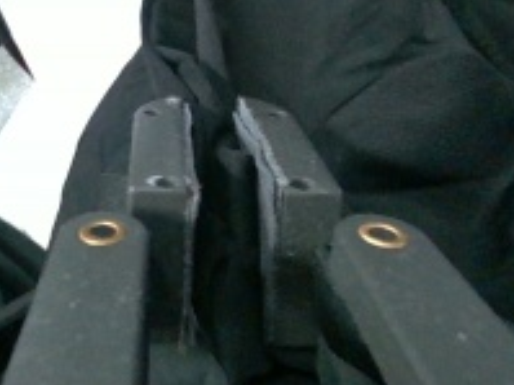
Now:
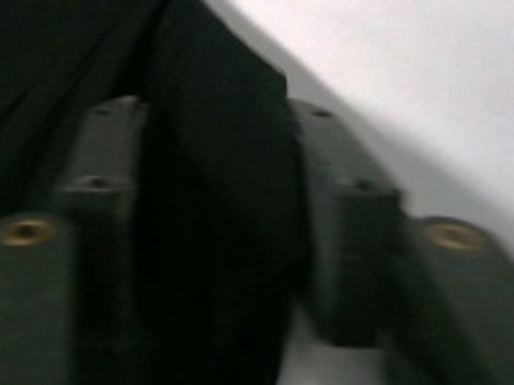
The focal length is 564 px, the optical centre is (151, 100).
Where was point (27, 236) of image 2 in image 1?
on the gripper
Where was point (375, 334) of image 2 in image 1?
on the gripper
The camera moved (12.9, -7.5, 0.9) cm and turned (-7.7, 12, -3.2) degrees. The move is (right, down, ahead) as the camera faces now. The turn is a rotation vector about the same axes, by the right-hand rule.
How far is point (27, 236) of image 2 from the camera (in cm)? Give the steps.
Same point in image 1: it moves with the camera, so can't triangulate
Depth ~ 6.6 cm
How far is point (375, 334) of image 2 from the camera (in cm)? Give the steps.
Same point in image 1: it moves with the camera, so can't triangulate
Depth ~ 6.8 cm
